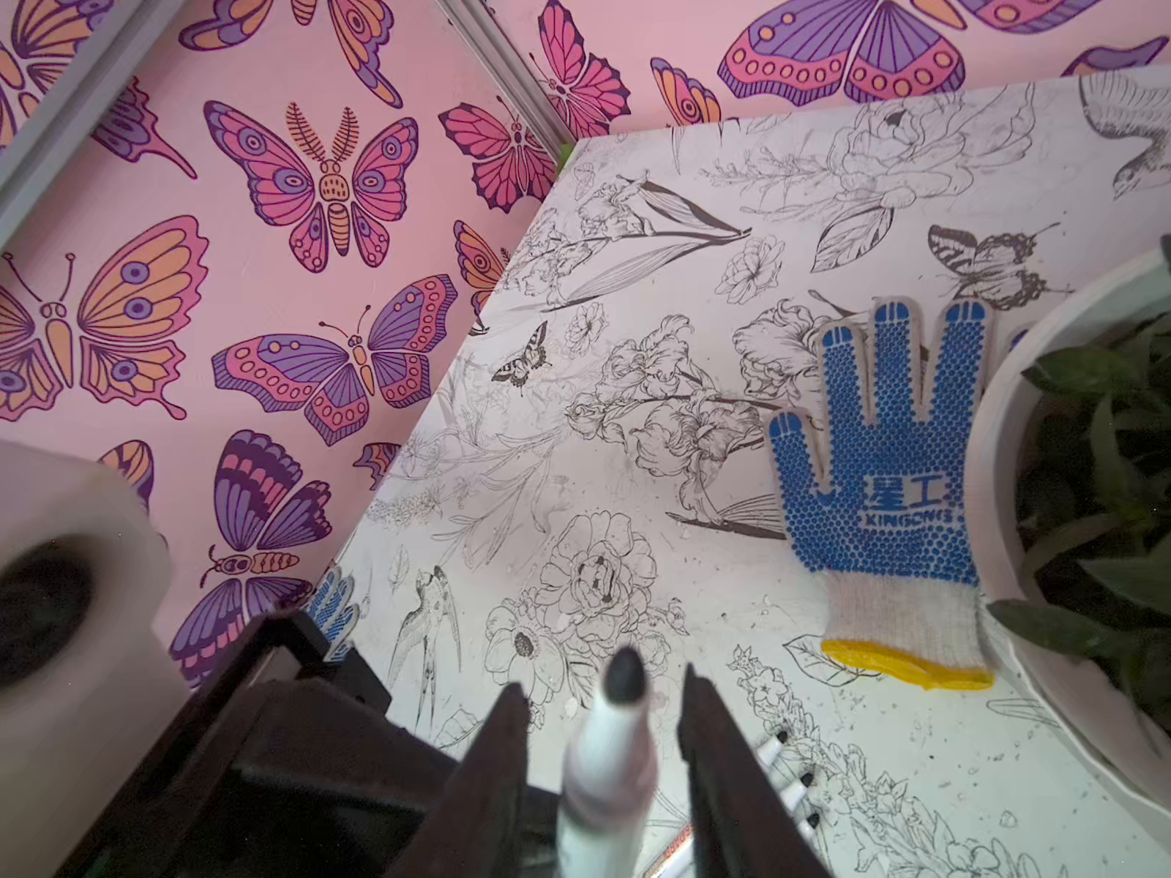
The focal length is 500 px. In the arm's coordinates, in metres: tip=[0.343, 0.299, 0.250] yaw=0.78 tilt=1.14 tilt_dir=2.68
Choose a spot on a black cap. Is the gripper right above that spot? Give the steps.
Black cap: at (623, 684)
Where the gripper would land: (854, 744)
Gap right in the picture ≈ 0.014 m (as if seen from straight overhead; perspective puts the point's pixel left of the landing spot)
Gap up in the picture ≈ 0.001 m
Picture right, in the arm's axes = (cos(yaw), sin(yaw)) = (cos(0.78), sin(0.78)) = (0.711, 0.703)
Picture up, in the arm's axes = (-sin(yaw), cos(yaw)) = (-0.703, 0.711)
Move = gap right × picture right + gap up × picture up = 0.014 × (0.711, 0.703) + 0.001 × (-0.703, 0.711) = (0.009, 0.011) m
Target = tip + move = (0.343, 0.299) + (0.009, 0.011) = (0.352, 0.310) m
Distance to move = √(0.009² + 0.011²) = 0.014 m
Lined up (within 0.02 m)? 0.014 < 0.02, so yes
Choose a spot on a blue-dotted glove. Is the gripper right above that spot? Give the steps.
Blue-dotted glove: at (877, 525)
Where the gripper would land: (854, 744)
Gap right in the picture ≈ 0.040 m
Gap up in the picture ≈ 0.101 m
Picture right, in the arm's axes = (cos(yaw), sin(yaw)) = (cos(0.78), sin(0.78)) = (0.711, 0.703)
Picture up, in the arm's axes = (-sin(yaw), cos(yaw)) = (-0.703, 0.711)
Move = gap right × picture right + gap up × picture up = 0.040 × (0.711, 0.703) + 0.101 × (-0.703, 0.711) = (-0.043, 0.100) m
Target = tip + move = (0.343, 0.299) + (-0.043, 0.100) = (0.300, 0.399) m
Distance to move = √((-0.043)² + 0.100²) = 0.109 m
Lined up (within 0.02 m)? 0.109 ≥ 0.02, so no
